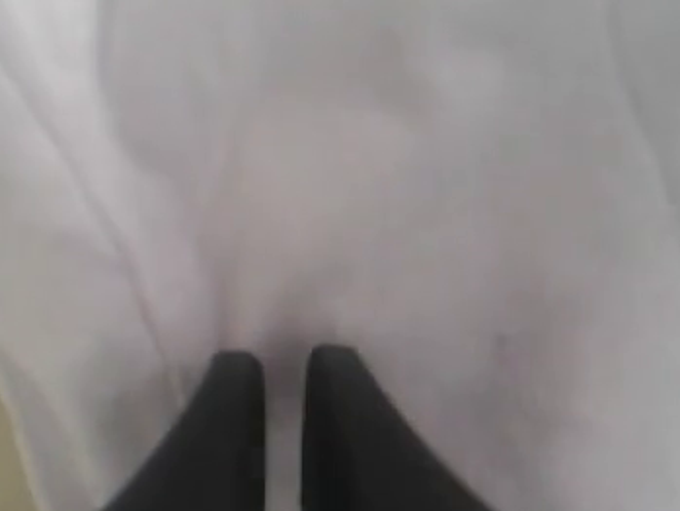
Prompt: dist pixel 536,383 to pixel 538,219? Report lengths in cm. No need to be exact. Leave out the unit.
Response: 3

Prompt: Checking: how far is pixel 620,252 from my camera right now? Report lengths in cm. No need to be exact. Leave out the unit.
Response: 16

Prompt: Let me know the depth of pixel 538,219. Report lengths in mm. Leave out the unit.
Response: 157

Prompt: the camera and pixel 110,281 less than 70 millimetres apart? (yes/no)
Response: no

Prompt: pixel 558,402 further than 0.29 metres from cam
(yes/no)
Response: no

